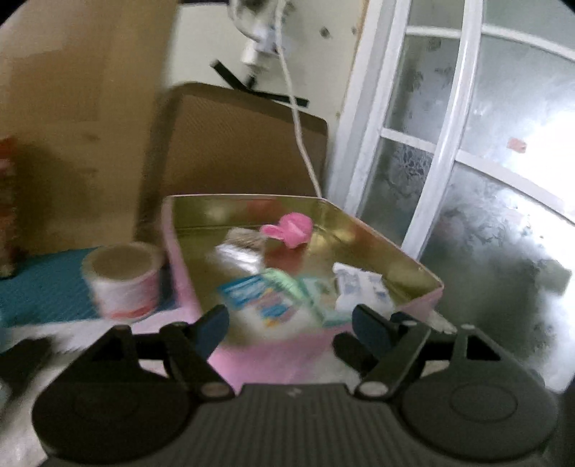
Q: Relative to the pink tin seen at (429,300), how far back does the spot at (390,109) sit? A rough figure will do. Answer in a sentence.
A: The difference in camera distance, the spot at (390,109) minus the pink tin seen at (429,300), is 229 millimetres.
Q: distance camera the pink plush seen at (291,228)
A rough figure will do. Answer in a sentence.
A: Seen from the camera, the pink plush seen at (291,228) lies at a depth of 435 millimetres.
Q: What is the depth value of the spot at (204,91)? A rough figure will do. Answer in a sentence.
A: Measured from the camera, the spot at (204,91) is 356 millimetres away.
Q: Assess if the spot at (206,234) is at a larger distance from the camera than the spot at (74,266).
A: yes
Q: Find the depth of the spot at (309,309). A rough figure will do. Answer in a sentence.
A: The spot at (309,309) appears at a camera distance of 285 millimetres.
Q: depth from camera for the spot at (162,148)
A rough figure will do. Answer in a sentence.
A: From the viewpoint of this photo, the spot at (162,148) is 363 millimetres away.
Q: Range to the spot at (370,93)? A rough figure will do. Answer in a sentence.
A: The z-distance from the camera to the spot at (370,93) is 516 millimetres.
